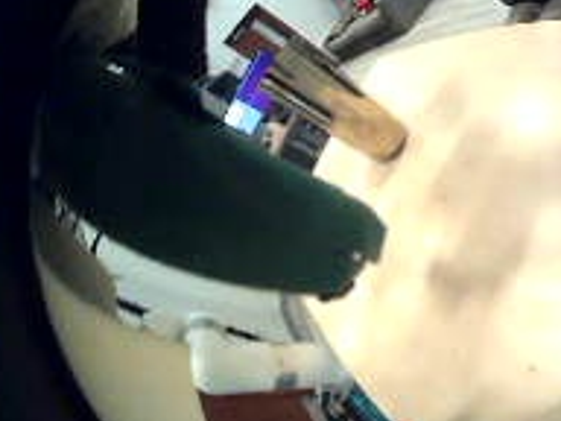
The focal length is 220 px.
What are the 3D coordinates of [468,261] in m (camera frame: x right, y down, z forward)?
(0.213, 0.072, 0.194)

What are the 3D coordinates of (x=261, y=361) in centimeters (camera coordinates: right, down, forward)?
(-6.6, 26.2, 39.1)

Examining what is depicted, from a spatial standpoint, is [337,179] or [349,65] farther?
[349,65]

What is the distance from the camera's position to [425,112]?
0.340 meters

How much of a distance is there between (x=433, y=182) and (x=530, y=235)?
0.175m

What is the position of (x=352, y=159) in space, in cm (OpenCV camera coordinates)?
(17.3, -13.1, 54.3)

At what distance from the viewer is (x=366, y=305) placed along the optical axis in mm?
355

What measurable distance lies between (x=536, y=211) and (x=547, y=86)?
204 millimetres

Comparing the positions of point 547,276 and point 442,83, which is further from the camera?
point 442,83

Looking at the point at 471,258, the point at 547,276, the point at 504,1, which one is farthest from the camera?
the point at 504,1

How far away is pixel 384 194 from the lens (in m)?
0.385

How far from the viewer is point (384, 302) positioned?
12.48 inches

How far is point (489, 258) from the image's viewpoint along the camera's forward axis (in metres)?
0.168

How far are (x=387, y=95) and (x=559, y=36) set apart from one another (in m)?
0.438

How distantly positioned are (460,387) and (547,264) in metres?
0.187

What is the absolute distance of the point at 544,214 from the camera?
0.360ft

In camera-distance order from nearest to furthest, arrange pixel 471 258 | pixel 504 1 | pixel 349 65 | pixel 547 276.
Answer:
pixel 547 276 < pixel 471 258 < pixel 504 1 < pixel 349 65

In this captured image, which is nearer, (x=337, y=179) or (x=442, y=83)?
(x=442, y=83)

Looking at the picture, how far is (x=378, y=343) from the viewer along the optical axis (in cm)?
30.8

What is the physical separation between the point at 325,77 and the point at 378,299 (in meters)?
0.368

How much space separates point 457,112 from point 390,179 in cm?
18.2

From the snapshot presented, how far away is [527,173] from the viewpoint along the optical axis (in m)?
0.135

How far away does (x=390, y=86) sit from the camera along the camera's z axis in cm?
49.6
